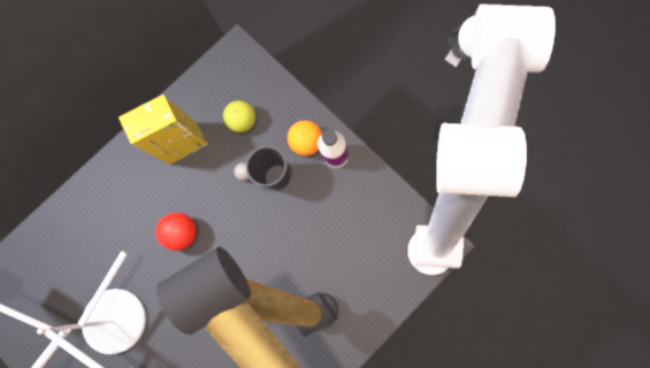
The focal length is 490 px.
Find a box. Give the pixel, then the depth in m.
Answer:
[162,130], 0.979 m

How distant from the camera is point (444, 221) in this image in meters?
0.649

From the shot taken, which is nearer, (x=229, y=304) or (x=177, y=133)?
(x=229, y=304)

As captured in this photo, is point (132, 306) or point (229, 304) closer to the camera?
point (229, 304)

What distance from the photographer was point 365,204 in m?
1.058

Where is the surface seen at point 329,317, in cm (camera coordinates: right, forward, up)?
(1.0, 88.4, -24.3)

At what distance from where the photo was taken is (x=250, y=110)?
3.541 feet

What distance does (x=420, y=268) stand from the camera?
3.220ft

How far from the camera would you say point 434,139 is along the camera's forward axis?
1726 millimetres

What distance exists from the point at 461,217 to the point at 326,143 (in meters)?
0.398

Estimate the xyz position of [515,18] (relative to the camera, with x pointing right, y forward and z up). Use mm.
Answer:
(217, 540, 187)

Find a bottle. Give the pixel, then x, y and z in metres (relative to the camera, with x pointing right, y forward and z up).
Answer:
(333,148), at (0.018, 0.970, 0.069)

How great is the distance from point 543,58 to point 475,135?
15.3 cm

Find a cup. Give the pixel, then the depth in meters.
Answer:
(268, 168), 1.092 meters

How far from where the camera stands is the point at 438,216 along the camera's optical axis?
65.8cm

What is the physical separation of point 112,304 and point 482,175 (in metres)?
0.885

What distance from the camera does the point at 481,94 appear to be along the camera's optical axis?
515 mm

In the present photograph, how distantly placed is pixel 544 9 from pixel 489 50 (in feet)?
0.262

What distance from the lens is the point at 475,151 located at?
18.64 inches
